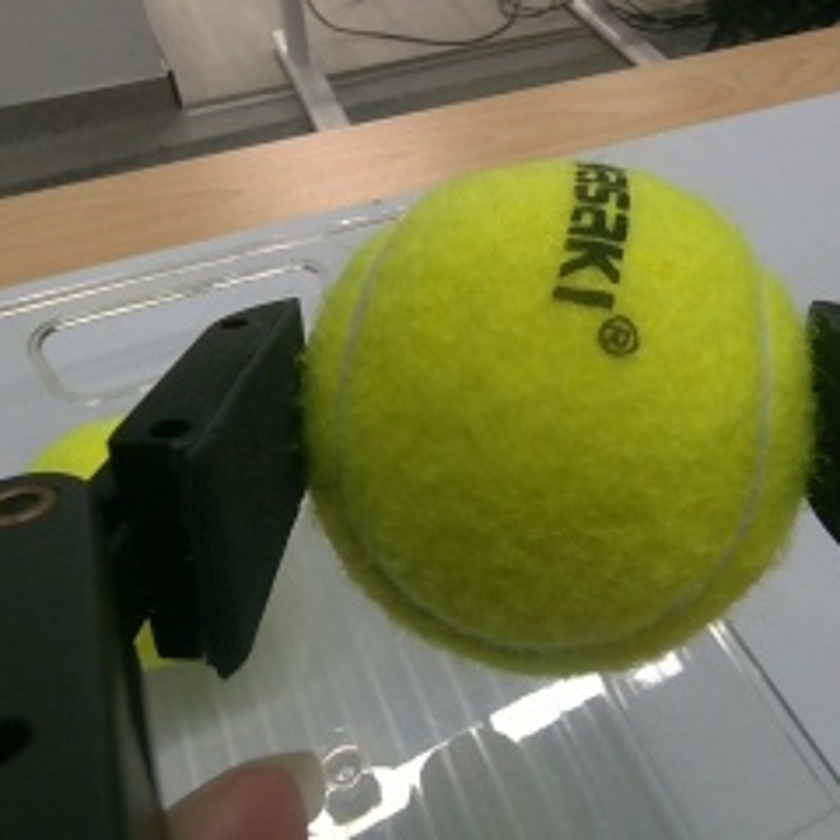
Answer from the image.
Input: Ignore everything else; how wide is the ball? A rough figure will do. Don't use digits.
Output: Seven centimetres
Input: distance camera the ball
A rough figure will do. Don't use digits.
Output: Nine centimetres
